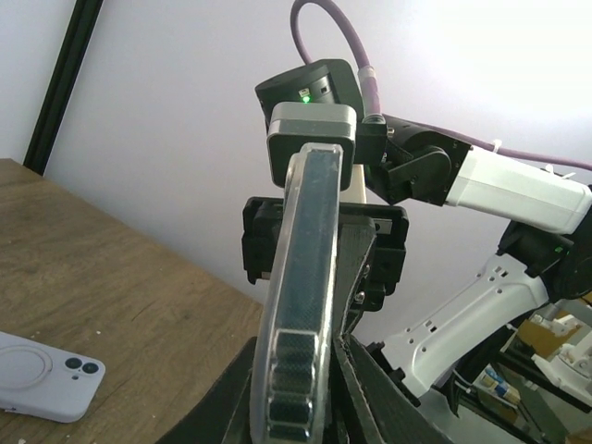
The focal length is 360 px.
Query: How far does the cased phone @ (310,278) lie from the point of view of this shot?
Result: 6.5 centimetres
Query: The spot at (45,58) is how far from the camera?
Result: 69.5 centimetres
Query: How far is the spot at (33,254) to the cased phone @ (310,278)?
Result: 60.7 centimetres
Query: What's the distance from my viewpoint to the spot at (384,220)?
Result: 22.1 centimetres
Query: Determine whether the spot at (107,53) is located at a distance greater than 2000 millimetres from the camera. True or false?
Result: false
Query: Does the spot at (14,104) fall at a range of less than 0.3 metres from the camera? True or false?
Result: false
